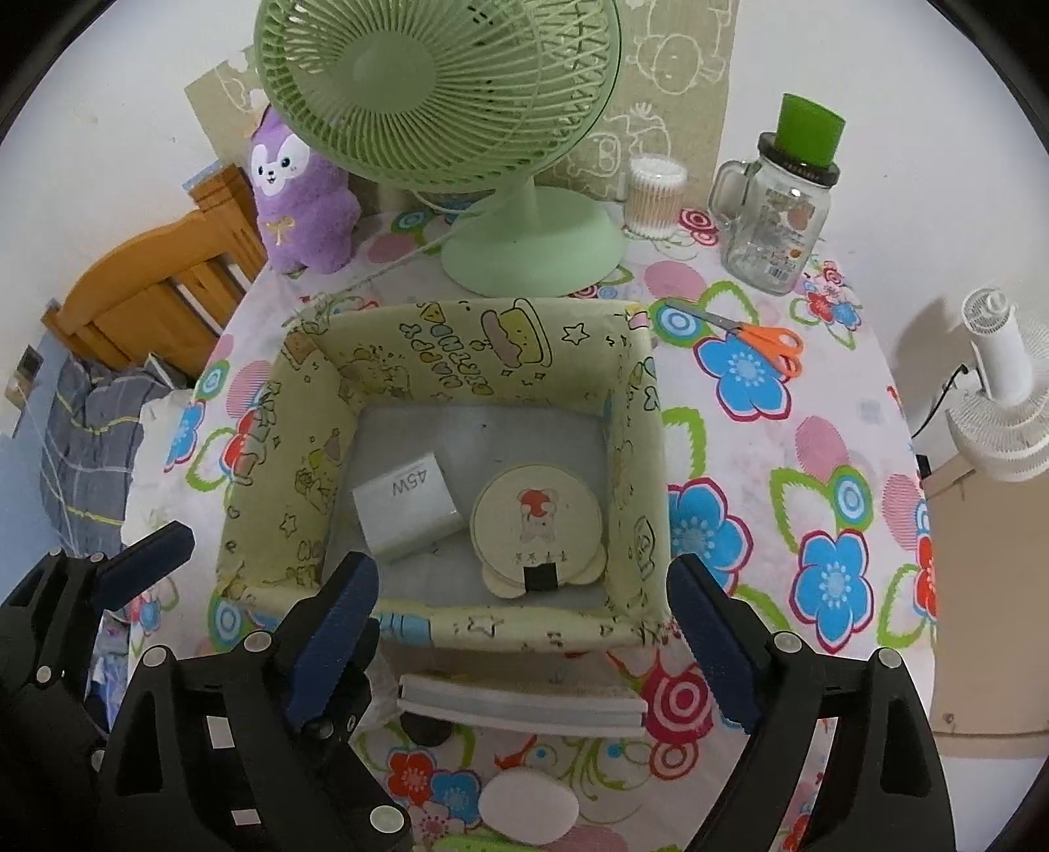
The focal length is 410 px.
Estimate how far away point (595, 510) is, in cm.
22.3
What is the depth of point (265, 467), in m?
0.178
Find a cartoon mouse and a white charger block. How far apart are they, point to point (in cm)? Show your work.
Cartoon mouse: pixel (537, 504), depth ≈ 22.6 cm
White charger block: pixel (406, 510), depth ≈ 21.6 cm
Offset across the image ≈ 7.3 cm
Depth offset = 22.6 − 21.6 = 1.0 cm
Straight-line distance = √(offset across the image² + depth offset²) = √(7.3² + 1.0²) = 7.4 cm
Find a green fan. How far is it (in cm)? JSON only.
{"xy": [446, 131], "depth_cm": 16.1}
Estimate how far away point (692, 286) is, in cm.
31.4
